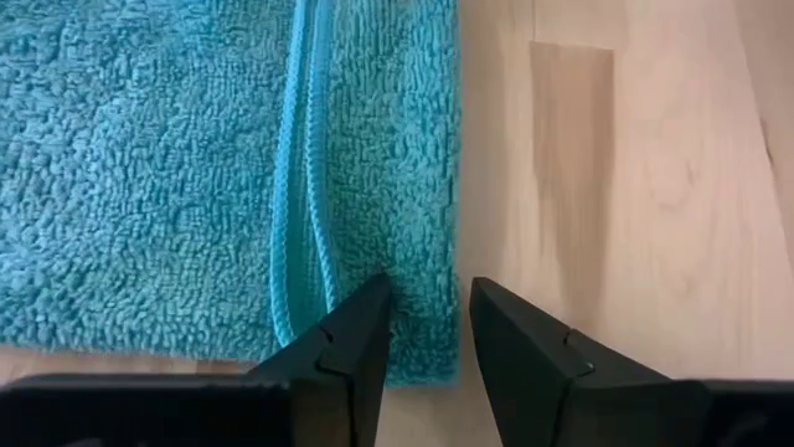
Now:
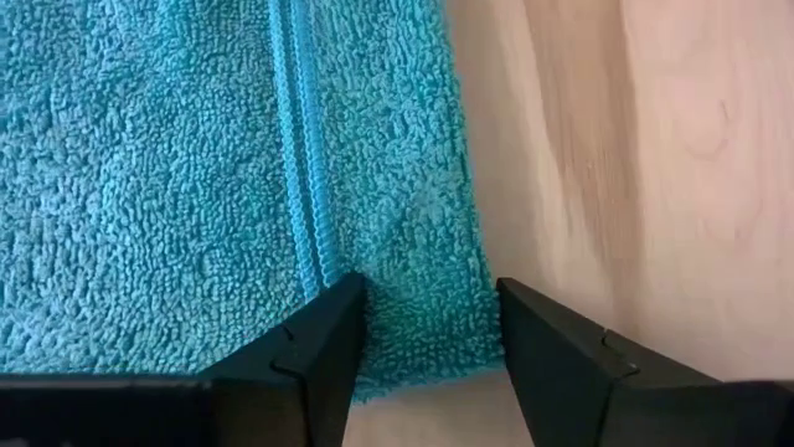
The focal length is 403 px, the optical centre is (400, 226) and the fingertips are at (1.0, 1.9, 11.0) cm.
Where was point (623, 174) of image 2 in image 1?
[595, 218]
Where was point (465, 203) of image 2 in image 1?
[446, 223]
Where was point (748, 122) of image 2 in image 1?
[705, 184]
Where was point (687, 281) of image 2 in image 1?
[639, 319]
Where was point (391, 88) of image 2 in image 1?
[399, 110]
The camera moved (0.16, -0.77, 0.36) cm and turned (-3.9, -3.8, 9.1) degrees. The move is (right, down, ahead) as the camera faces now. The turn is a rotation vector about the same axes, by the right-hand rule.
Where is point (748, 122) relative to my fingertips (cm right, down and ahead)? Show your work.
Match in image 1: (705, 184)
Lens distortion: small
Corrected for the turn = (705, 184) rotated by (3.9, 3.8, -9.1) degrees = (740, 100)
Disparity in y = 100 - 122 = -22 px
Pixels from centre = 100 - 226 = -126 px
Depth = (focal length · move down - pixels from centre · move ahead) / disparity = (403 · (-0.77) - (-126) · 0.36) / (-22) = (-310.31 - (-45.36)) / (-22) = -264.95 / (-22) = 12.0 cm
Right of the camera ≈ 10.5 cm
Down from the camera ≈ -3.2 cm
From the fingertips = (right, down, depth) - fingertips = (10.5, -3.2, 12.0) - (1.0, 1.9, 11.0) = (9.5, -5.1, 1.0) cm
Is that point where the fingertips would close? no
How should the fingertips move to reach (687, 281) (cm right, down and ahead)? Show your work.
Match in image 1: (639, 319)
Lens distortion: small
Corrected for the turn = (639, 319) rotated by (3.9, 3.8, -9.1) degrees = (684, 252)
Disparity in y = 252 - 281 = -29 px
Pixels from centre = 252 - 226 = 26 px
Depth = (focal length · move down - pixels from centre · move ahead) / disparity = (403 · (-0.77) - 26 · 0.36) / (-29) = (-310.31 - 9.36) / (-29) = -319.67 / (-29) = 11.0 cm
Right of the camera ≈ 8.0 cm
Down from the camera ≈ 1.5 cm
From the fingertips = (right, down, depth) - fingertips = (8.0, 1.5, 11.0) - (1.0, 1.9, 11.0) = (7.0, -0.4, 0.0) cm
Is that point where the fingertips would close? no
